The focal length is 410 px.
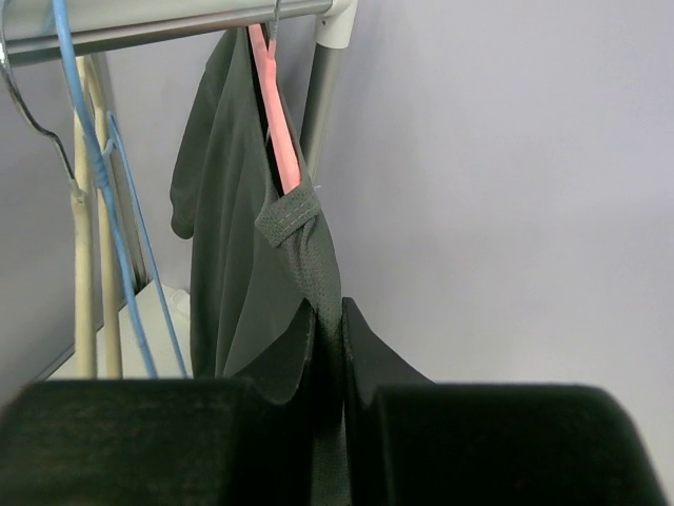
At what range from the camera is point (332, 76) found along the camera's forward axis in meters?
0.31

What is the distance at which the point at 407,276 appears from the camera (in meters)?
0.45

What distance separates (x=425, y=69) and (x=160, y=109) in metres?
0.29

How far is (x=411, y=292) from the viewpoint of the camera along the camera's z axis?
0.47 meters

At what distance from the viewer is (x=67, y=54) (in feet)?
0.45

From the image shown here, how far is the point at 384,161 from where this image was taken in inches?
14.82

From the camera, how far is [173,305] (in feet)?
2.13

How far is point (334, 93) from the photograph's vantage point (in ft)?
1.16

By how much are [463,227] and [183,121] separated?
1.021 ft

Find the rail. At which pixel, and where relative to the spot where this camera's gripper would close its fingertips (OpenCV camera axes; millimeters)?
[159, 25], offset (-72, -115, 19)

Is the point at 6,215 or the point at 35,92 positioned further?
the point at 6,215

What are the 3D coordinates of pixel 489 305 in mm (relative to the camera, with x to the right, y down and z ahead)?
(160, 51, 434)

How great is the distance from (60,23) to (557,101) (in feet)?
0.98

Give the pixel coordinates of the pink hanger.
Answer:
(276, 117)

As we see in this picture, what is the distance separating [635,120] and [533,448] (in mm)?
337

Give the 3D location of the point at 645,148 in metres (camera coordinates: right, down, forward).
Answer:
(0.220, -0.078, 0.291)

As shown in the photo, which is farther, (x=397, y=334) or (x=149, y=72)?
(x=397, y=334)

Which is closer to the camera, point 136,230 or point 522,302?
point 522,302

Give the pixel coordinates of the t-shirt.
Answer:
(237,274)

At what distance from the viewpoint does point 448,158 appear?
352 mm
